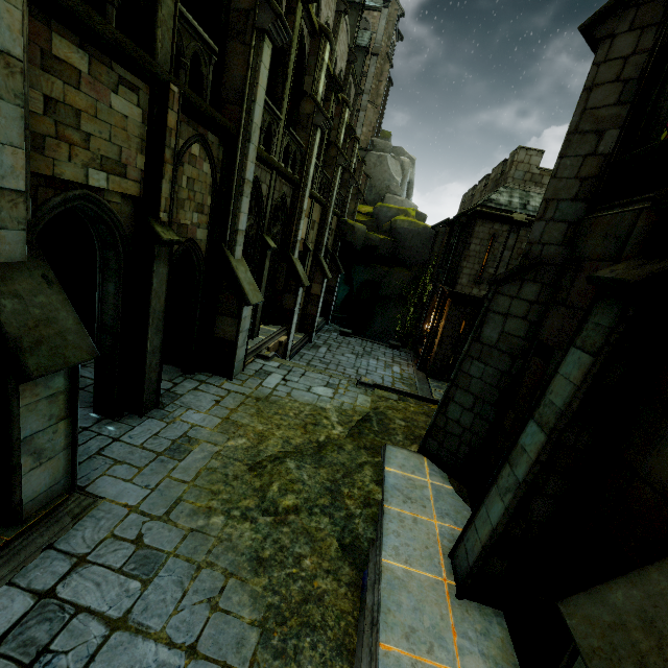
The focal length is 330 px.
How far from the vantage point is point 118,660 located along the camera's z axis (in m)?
3.47

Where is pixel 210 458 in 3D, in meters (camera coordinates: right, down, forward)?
(-2.45, 2.47, 6.62)

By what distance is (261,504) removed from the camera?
228 inches

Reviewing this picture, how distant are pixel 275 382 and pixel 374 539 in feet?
19.4

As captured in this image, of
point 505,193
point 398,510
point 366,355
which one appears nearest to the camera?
point 398,510

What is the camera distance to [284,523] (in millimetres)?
5547

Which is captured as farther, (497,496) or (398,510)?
(398,510)

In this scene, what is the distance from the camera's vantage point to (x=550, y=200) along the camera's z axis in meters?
5.83

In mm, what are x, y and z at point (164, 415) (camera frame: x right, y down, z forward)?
(-3872, 1871, 7625)

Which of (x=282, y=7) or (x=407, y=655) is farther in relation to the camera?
(x=282, y=7)

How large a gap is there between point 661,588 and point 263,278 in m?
12.0

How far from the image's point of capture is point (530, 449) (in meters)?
4.26

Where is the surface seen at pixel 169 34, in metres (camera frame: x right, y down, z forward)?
(-2.89, -5.26, 5.88)

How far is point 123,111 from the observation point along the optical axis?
5.43 metres

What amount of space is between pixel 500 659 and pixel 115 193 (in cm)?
870

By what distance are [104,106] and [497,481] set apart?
8.05 meters

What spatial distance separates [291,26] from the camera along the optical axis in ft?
34.4

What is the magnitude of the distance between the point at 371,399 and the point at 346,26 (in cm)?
3015

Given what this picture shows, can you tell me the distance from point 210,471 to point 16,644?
3084 millimetres

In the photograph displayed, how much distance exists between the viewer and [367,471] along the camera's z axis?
7.07m

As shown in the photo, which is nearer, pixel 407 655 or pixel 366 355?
pixel 407 655

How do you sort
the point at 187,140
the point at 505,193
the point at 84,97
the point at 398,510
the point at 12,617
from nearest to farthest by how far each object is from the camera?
the point at 12,617, the point at 84,97, the point at 398,510, the point at 187,140, the point at 505,193

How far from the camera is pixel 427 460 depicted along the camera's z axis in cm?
769
